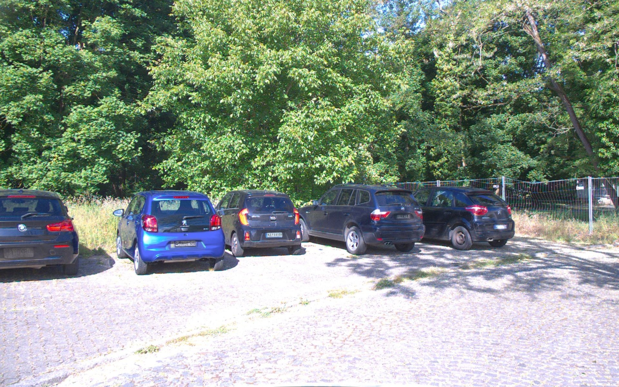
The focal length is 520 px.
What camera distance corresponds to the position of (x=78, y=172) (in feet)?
67.8

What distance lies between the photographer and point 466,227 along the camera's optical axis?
14.1 meters

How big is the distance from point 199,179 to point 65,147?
5221 millimetres

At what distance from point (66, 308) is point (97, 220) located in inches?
301

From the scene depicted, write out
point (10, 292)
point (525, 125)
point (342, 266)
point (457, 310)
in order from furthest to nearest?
point (525, 125), point (342, 266), point (10, 292), point (457, 310)

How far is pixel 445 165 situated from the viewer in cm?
3958

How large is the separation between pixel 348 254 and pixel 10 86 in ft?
45.9

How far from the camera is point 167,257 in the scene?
923cm

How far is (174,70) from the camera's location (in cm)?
2024

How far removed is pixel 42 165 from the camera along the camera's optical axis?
19.2m

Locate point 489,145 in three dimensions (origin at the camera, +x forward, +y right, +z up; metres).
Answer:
(36.05, 12.09, 2.97)

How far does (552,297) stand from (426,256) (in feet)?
16.3

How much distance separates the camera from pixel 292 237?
40.2ft

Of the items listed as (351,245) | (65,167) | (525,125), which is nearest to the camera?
(351,245)

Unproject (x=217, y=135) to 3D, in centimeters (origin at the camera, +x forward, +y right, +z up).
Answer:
(2061, -383, 207)

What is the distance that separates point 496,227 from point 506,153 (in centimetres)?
2417

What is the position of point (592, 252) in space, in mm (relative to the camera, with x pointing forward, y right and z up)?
(13462, 7187, -1539)

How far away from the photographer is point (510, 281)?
30.0 ft

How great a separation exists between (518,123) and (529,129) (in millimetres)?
970

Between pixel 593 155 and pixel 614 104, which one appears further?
pixel 593 155

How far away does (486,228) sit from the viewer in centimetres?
1380

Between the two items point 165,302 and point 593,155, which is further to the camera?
point 593,155
